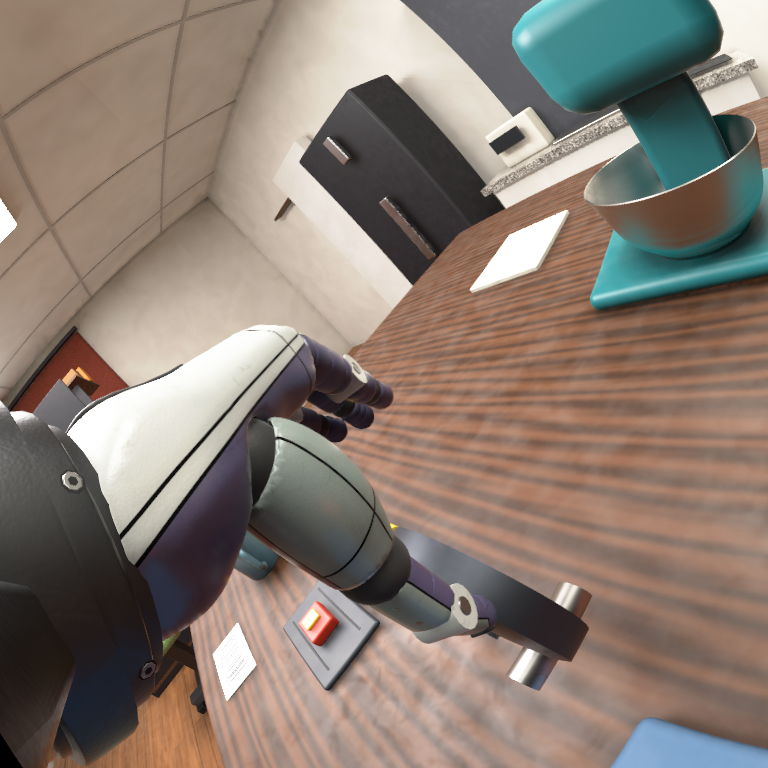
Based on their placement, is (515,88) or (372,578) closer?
(372,578)

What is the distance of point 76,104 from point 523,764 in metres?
2.841

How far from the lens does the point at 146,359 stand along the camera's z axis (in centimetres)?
400.5

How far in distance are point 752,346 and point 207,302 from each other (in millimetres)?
4983

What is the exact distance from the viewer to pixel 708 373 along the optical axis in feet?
0.909

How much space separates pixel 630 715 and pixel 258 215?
15.991 ft

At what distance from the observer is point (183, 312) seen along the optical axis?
13.994ft

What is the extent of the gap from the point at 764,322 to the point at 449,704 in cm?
44.9

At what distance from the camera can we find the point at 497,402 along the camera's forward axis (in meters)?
0.508

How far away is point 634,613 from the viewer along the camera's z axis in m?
0.197

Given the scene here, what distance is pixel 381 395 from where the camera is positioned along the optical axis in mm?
194

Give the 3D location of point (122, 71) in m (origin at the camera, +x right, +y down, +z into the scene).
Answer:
(-1.533, -1.832, 1.386)

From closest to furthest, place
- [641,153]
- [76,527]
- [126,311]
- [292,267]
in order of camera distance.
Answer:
[76,527]
[641,153]
[126,311]
[292,267]

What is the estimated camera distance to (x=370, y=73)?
2031mm

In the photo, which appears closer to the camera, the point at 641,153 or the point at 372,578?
the point at 372,578

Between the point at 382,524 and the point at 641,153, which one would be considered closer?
the point at 382,524

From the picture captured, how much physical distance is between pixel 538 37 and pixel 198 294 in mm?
4823

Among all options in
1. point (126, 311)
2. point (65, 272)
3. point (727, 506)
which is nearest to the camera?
point (727, 506)

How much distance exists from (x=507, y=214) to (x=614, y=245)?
80.5 cm

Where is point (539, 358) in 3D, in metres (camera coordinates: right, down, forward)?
(0.214, -0.035, 0.508)

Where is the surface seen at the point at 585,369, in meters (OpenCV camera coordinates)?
(0.240, -0.017, 0.421)

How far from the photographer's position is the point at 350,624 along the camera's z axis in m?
0.371

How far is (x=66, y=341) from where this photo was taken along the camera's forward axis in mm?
3476
